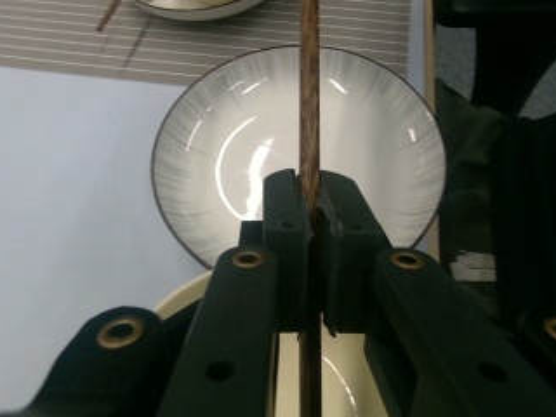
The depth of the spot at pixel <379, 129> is 0.264 m.
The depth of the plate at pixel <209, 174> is 0.259 m.
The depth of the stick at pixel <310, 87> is 0.112 m.
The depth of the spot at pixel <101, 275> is 0.249 m.
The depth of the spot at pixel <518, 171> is 0.322 m.
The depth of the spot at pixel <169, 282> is 0.244 m.
